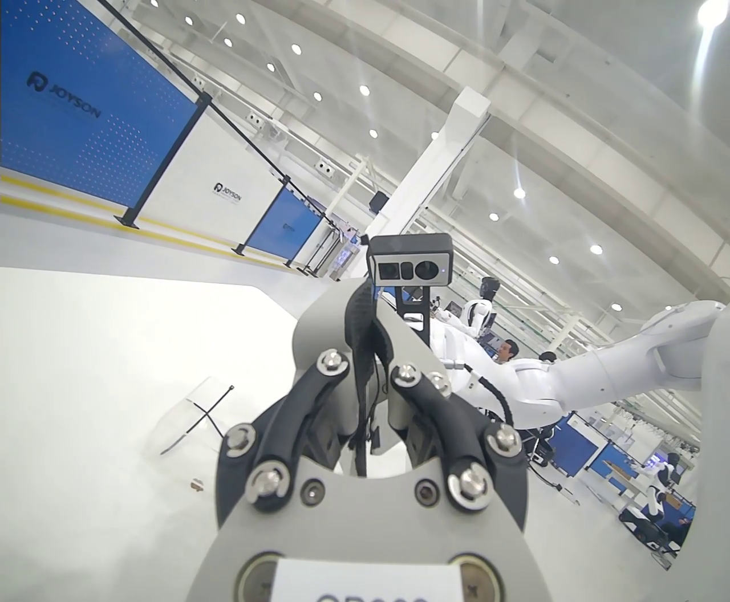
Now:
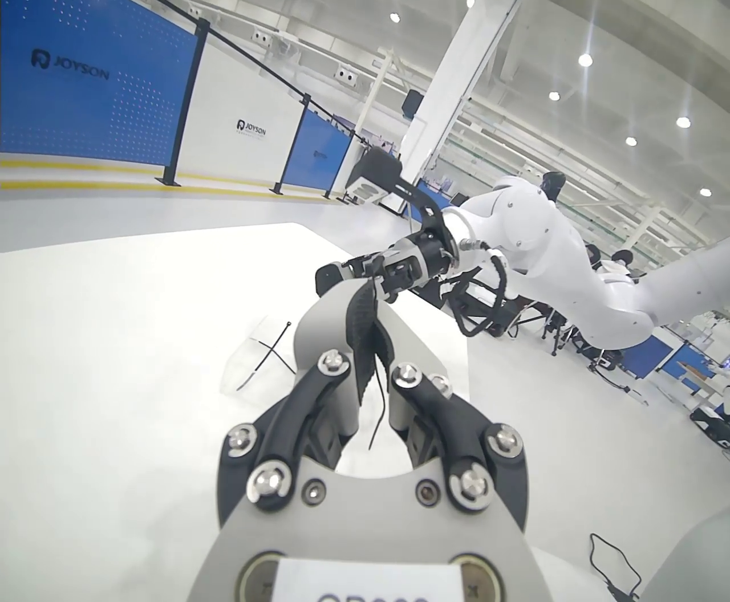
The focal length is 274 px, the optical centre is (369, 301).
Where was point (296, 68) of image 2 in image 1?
[282, 151]
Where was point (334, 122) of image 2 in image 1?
[307, 203]
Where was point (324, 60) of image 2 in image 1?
[307, 151]
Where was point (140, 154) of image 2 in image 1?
[107, 190]
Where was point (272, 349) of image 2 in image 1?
[207, 413]
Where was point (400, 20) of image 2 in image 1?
[377, 136]
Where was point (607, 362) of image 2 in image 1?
[540, 458]
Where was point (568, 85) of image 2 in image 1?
[505, 210]
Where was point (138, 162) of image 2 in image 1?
[102, 198]
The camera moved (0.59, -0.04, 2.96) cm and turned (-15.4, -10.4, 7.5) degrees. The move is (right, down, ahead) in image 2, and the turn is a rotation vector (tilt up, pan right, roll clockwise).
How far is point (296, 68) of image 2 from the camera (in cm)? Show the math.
Same point in image 1: (282, 151)
Lens distortion: too large to triangulate
Depth by eye ≈ 442.3 cm
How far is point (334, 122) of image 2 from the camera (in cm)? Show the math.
Same point in image 1: (307, 203)
Lens distortion: small
With the camera's turn undone = (307, 203) rotated by (15.4, 10.4, -7.5) degrees = (334, 121)
Disparity in y = 121 - 122 = -1 px, too small to triangulate
Depth by eye ≈ 363.9 cm
